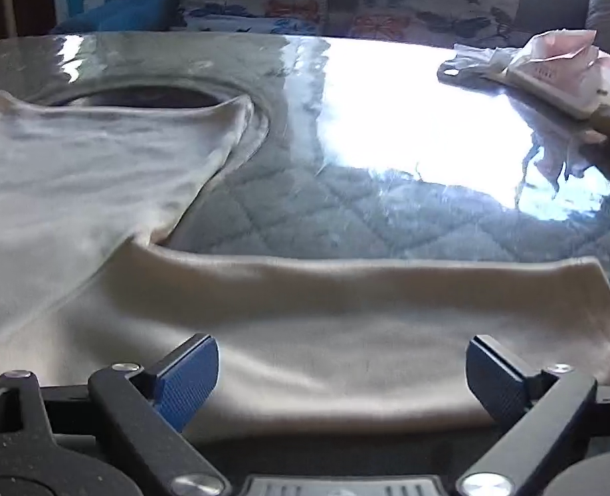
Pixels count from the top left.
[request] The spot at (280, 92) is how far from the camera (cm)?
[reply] 44 cm
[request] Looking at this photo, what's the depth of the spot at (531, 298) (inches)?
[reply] 8 in
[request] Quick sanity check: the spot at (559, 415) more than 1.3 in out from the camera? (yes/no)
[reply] yes
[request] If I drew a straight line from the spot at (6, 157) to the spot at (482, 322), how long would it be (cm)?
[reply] 37 cm
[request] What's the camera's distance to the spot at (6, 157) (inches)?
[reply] 14 in
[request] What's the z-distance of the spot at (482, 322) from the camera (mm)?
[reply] 205 mm
